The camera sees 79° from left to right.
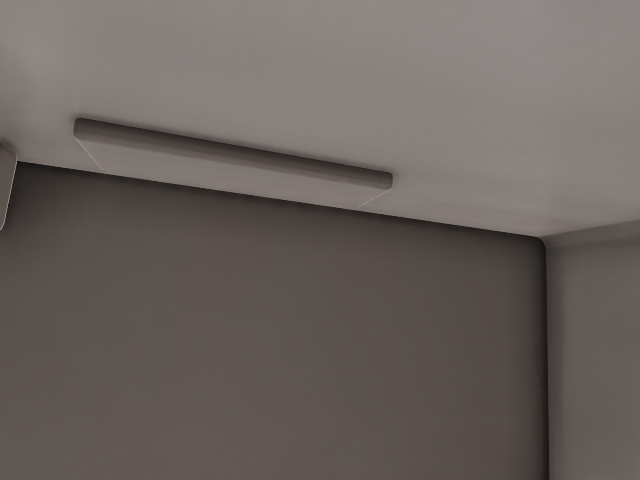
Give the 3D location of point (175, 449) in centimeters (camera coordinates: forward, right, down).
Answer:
(29.3, -10.8, 15.7)

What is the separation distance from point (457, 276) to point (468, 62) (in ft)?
0.92

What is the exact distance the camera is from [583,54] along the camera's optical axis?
123mm

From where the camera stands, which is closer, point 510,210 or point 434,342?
point 510,210

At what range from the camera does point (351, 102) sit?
0.16 meters

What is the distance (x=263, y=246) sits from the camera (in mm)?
331

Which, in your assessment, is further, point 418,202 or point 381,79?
point 418,202

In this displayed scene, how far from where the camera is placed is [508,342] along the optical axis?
0.39m

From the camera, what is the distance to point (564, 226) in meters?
0.35

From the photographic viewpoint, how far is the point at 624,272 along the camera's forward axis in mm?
326

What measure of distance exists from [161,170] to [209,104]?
8.4 cm

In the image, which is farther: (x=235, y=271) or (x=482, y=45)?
(x=235, y=271)

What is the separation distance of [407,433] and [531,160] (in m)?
0.26

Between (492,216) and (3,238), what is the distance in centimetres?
37.8

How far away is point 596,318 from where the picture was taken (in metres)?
0.34

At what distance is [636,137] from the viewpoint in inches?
6.87

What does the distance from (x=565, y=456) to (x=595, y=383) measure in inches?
3.04

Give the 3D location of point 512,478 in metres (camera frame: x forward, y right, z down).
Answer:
(0.369, 0.181, 0.225)

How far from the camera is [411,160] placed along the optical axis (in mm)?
222

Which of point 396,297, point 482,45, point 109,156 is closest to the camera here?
point 482,45

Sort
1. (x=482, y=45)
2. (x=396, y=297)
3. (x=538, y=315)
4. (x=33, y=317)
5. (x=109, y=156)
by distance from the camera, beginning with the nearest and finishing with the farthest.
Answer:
1. (x=482, y=45)
2. (x=109, y=156)
3. (x=33, y=317)
4. (x=396, y=297)
5. (x=538, y=315)

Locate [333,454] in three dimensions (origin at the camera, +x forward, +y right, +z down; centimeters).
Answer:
(32.5, 1.1, 17.8)

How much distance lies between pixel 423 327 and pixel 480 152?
204 millimetres
